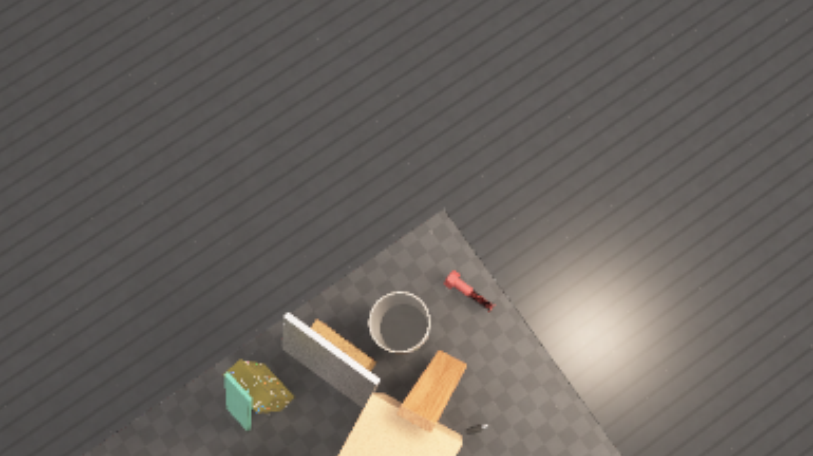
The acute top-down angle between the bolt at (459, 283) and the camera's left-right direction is 37°.
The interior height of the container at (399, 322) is 101 millimeters.
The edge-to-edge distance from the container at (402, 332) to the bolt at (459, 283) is 53 millimeters.
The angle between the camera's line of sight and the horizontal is 77°.
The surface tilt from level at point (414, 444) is 0°.
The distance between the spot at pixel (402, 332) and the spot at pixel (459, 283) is 121 millimeters.
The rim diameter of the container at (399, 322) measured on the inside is 87 millimeters.
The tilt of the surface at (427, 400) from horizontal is 67°.
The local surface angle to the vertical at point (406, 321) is 90°.
